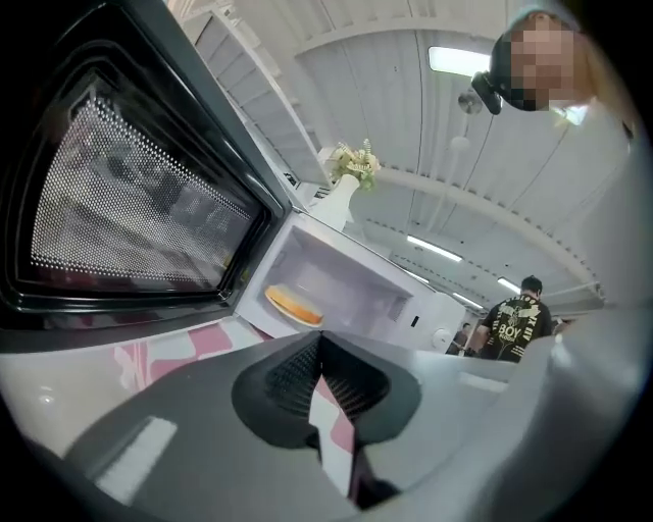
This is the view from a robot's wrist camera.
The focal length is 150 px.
* **camera depth of the spot at column 352, row 215:** 4.5 m
* **the spot at column 422, row 167 camera range:** 1.8 m
* **3D distance between the spot at column 337, row 174 and the spot at column 352, row 215:** 4.3 m
* **shallower of the spot at column 337, row 174 and the spot at column 327, row 152:** The spot at column 337, row 174
* **the spot at column 422, row 167 to the spot at column 257, row 217 straight line:** 2.5 m
* **range offset the spot at column 311, row 259 behind the spot at column 257, row 217:** 0.3 m
* **the spot at column 280, row 146 camera distance:** 1.4 m
